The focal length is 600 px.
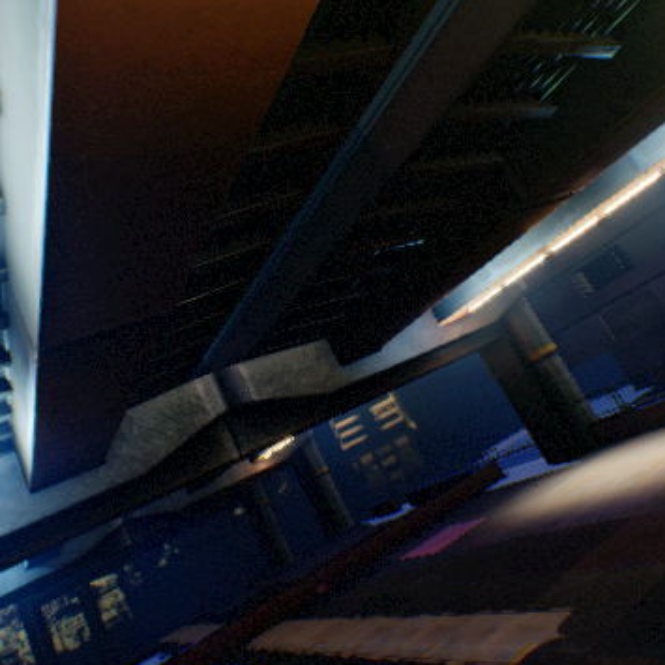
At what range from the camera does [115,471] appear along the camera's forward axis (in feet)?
58.9

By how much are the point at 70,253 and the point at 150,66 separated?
2686 mm

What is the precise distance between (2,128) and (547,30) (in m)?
9.38

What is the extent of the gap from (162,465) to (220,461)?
2.00m

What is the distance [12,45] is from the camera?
4.68m

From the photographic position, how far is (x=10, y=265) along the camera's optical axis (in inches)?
320

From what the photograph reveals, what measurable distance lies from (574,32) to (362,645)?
50.6ft

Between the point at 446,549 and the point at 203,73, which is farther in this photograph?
the point at 446,549

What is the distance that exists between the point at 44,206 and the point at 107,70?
1728mm

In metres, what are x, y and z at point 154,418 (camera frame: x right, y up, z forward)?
(-5.75, -2.70, 19.09)

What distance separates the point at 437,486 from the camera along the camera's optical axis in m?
37.7

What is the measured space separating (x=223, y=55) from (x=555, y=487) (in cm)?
2267

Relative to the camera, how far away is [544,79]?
12.3m

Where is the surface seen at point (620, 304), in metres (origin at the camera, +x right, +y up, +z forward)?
(16.93, 1.81, 36.46)

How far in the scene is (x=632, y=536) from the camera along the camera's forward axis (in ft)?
47.5

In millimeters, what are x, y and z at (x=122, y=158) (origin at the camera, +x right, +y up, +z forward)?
(-1932, 1607, 5298)

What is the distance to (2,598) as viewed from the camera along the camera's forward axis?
3807 cm

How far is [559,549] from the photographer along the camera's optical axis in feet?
53.2

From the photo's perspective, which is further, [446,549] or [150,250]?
[446,549]

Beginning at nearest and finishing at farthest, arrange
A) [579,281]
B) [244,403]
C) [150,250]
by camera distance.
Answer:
1. [150,250]
2. [244,403]
3. [579,281]

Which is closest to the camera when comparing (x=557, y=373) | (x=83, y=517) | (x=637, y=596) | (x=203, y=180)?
(x=203, y=180)

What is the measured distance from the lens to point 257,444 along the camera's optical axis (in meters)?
21.8

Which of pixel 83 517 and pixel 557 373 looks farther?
pixel 557 373
